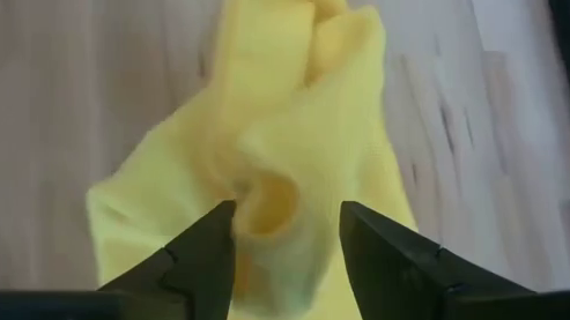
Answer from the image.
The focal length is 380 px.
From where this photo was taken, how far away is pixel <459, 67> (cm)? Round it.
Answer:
27
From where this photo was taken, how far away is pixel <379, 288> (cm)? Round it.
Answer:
8
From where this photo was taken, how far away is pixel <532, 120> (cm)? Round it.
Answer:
30
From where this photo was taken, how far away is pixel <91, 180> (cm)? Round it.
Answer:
16
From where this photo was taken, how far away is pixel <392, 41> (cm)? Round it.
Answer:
25
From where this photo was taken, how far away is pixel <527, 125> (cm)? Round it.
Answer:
29
